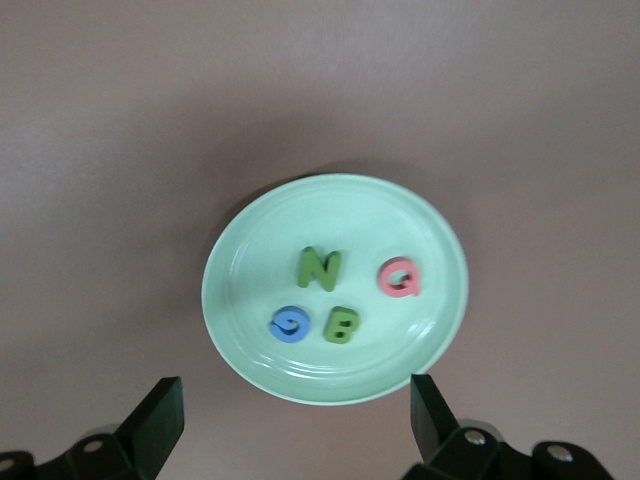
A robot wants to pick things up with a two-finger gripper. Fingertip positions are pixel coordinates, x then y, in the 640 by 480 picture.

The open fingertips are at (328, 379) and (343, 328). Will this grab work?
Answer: No

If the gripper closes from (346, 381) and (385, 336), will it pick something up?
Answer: No

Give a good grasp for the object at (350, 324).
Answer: [[315, 354], [362, 284]]

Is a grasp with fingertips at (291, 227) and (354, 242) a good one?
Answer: No

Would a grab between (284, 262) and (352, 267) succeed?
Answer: Yes

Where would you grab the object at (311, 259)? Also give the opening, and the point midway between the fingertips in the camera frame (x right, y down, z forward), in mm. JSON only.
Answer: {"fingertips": [[285, 262], [351, 270]], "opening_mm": 53, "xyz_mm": [-3, 19, 303]}

